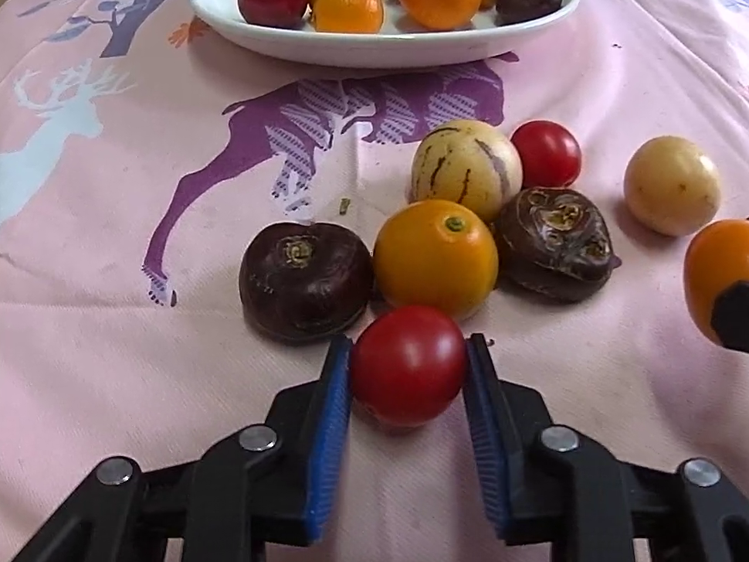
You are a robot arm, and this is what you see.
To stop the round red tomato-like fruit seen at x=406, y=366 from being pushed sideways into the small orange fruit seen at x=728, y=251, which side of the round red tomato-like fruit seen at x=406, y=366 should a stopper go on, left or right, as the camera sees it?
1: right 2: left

1

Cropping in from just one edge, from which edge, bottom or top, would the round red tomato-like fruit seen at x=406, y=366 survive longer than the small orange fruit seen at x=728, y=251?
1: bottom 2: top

2

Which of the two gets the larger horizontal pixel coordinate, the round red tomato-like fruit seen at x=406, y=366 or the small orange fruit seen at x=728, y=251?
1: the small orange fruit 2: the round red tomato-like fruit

1

